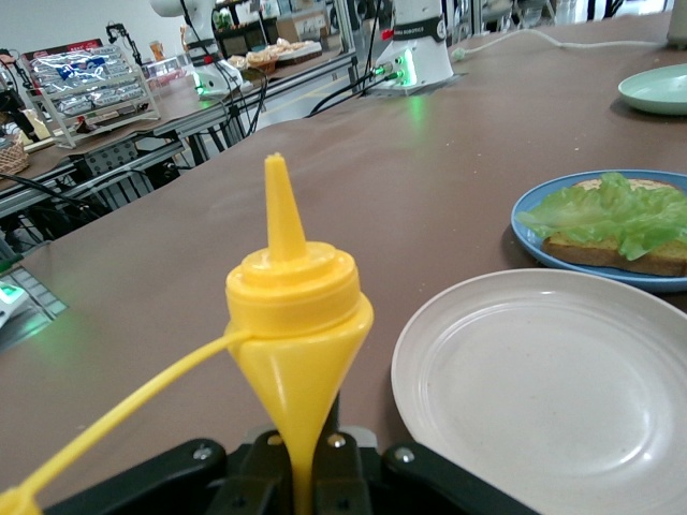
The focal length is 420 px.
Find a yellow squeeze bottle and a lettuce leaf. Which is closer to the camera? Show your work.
Yellow squeeze bottle: at (294, 295), depth ≈ 10.7 cm
Lettuce leaf: at (645, 219), depth ≈ 34.7 cm
Compare the depths: 10.7 < 34.7
Closer: yellow squeeze bottle
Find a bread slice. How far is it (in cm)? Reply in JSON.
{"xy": [667, 260], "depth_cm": 32.3}
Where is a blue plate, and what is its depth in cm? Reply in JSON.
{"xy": [649, 283], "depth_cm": 30.5}
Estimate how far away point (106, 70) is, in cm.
137.9
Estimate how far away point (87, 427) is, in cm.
33.0
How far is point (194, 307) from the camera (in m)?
0.441
